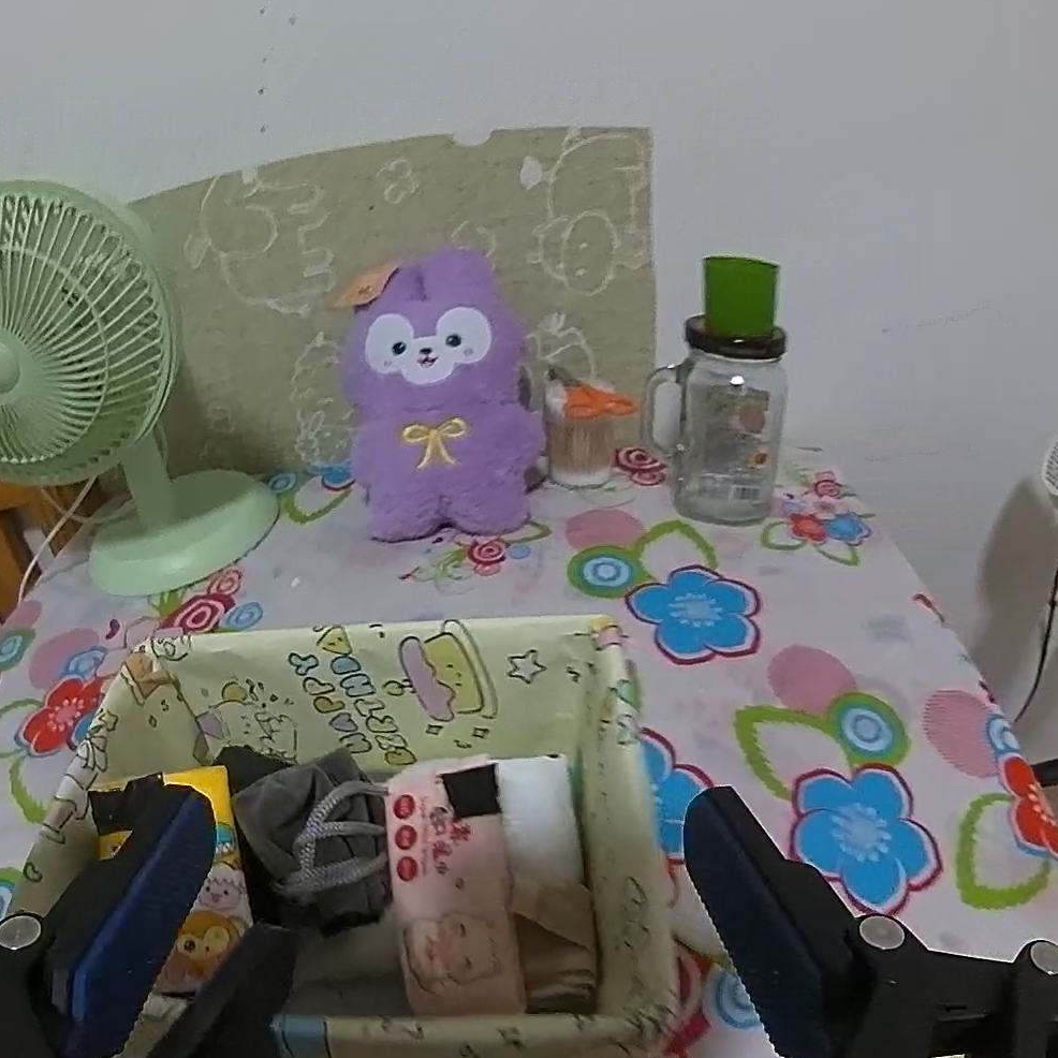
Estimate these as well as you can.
is the purple plush thinner than 6.3 centimeters across Answer: No.
nearer the camera? the paper-lined box or the purple plush Answer: The paper-lined box.
